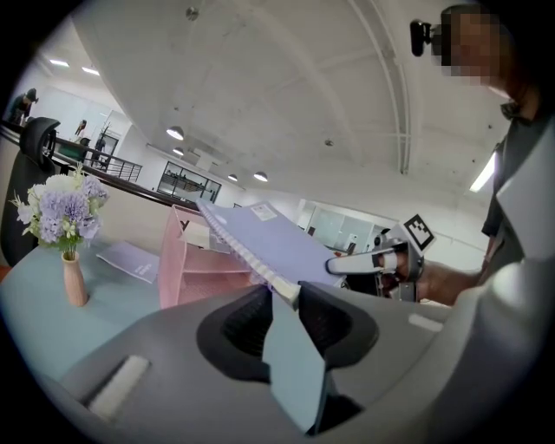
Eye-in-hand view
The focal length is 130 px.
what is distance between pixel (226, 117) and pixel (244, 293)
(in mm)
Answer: Around 4762 millimetres.
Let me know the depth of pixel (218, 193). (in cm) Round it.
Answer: I'd estimate 638 centimetres.
